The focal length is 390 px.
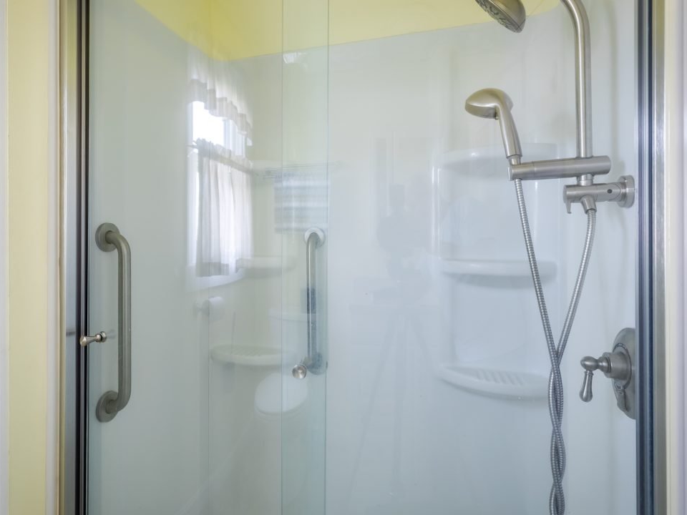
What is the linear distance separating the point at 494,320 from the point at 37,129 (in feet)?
3.84

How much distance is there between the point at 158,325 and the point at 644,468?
1110 mm

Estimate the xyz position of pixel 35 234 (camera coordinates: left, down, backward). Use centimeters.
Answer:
(70, -5, -83)

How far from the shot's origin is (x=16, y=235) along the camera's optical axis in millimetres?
788

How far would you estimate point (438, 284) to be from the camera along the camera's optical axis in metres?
1.06

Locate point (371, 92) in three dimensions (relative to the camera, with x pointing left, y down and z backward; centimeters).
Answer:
(-7, -46, -112)

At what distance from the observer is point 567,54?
0.93 metres

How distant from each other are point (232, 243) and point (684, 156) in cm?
99

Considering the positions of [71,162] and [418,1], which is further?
[418,1]

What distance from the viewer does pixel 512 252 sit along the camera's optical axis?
100 cm

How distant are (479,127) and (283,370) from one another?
2.68 feet

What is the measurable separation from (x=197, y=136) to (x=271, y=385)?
2.54ft

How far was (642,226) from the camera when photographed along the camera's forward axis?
0.64m

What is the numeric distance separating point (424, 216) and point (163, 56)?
0.89m

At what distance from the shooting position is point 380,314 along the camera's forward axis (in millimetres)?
1110

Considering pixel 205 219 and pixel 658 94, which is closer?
pixel 658 94

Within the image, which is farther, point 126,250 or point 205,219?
point 205,219

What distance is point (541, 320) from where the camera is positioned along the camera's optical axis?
3.19ft

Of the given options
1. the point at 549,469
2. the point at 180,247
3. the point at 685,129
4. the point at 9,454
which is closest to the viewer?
the point at 685,129

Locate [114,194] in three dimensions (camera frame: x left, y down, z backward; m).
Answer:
(0.62, -0.17, -1.00)

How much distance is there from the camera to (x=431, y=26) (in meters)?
1.08

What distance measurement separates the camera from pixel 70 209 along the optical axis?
89cm

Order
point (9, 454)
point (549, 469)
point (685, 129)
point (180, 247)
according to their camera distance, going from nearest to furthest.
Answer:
point (685, 129) < point (9, 454) < point (549, 469) < point (180, 247)
